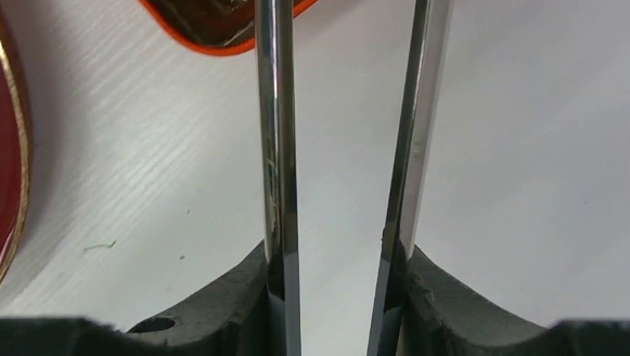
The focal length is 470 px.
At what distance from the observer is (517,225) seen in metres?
0.263

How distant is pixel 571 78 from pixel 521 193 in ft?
0.216

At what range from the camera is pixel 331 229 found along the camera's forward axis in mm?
252

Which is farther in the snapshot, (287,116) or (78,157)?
(78,157)

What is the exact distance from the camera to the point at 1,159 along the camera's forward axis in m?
0.218

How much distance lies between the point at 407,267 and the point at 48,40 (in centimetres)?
18.0

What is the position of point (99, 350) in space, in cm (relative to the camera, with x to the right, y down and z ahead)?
(-1.8, 1.5, 4.0)

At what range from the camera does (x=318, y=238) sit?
0.833ft

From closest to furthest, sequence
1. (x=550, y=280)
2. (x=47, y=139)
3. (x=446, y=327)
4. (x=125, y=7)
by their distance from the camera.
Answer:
(x=446, y=327)
(x=125, y=7)
(x=47, y=139)
(x=550, y=280)

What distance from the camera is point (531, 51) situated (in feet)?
0.723

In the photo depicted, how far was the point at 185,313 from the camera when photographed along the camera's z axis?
0.266 ft

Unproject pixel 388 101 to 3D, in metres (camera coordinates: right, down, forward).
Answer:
(0.036, -0.037, 0.224)

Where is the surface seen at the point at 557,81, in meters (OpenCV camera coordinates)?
(0.122, -0.048, 0.228)

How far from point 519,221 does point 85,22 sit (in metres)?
0.239

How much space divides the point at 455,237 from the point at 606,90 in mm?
110

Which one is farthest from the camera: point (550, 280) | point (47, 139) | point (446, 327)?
point (550, 280)

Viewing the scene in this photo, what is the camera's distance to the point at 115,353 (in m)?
0.042

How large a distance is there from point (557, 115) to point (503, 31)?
0.184 ft

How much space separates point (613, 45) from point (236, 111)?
0.187 m

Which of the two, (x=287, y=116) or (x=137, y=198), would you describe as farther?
(x=137, y=198)

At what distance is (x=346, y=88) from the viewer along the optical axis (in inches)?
8.67

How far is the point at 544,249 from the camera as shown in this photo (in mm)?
273

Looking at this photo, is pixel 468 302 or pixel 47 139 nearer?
pixel 468 302
